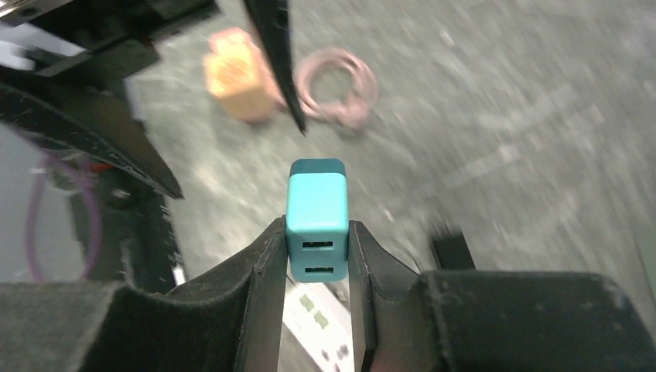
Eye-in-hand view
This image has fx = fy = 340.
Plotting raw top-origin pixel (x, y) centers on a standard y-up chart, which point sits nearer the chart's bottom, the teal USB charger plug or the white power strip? the teal USB charger plug
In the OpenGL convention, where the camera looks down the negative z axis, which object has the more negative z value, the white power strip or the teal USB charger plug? the white power strip
